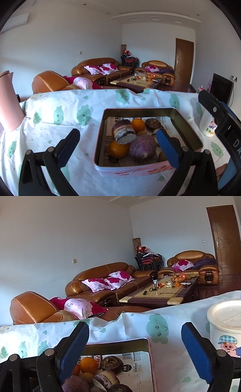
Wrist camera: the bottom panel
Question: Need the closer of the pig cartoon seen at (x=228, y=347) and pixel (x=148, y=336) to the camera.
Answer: The pig cartoon seen at (x=228, y=347)

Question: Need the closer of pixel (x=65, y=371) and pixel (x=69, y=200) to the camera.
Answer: Pixel (x=65, y=371)

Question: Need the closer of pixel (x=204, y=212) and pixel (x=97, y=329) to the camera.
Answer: Pixel (x=97, y=329)

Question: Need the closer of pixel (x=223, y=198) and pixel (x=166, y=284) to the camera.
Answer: Pixel (x=166, y=284)

